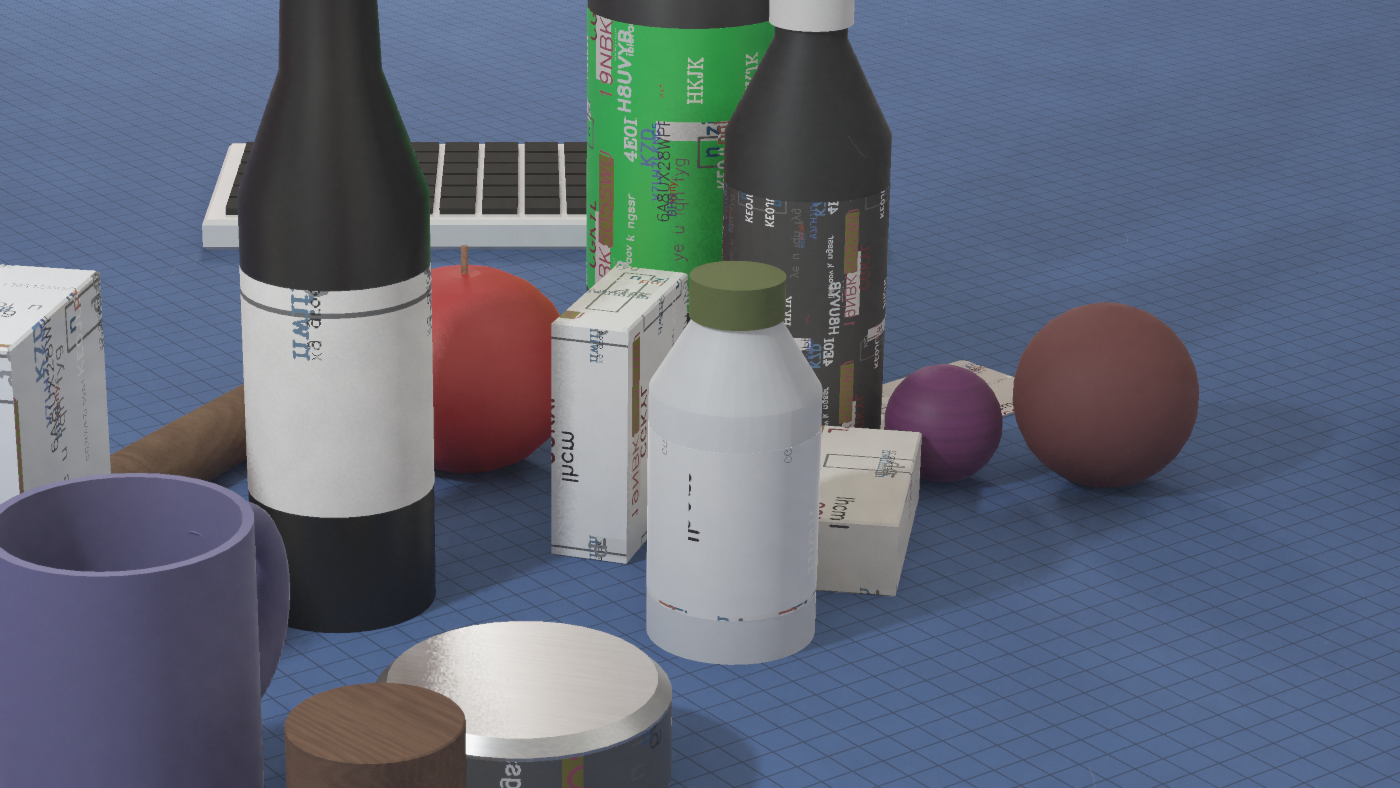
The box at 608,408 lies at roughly 101 centimetres from the camera.
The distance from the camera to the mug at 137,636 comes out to 78 centimetres.
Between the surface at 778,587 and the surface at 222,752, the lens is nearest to the surface at 222,752.
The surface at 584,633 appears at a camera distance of 89 centimetres.
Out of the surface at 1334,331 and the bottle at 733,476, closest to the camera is the bottle at 733,476.
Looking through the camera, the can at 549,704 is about 84 centimetres away.
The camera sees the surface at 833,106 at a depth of 106 centimetres.
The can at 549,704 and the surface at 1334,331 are 53 centimetres apart.
